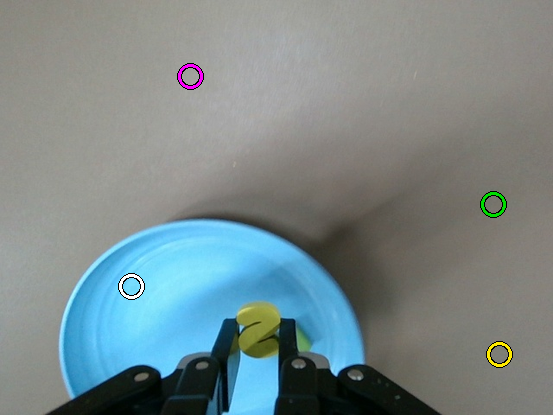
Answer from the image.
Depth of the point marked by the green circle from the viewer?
I'd estimate 211 mm.

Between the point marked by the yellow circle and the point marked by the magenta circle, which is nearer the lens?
The point marked by the magenta circle sits closer.

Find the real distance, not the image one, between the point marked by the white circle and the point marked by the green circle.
It comes to 244 mm.

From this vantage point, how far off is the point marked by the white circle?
That's 227 mm.

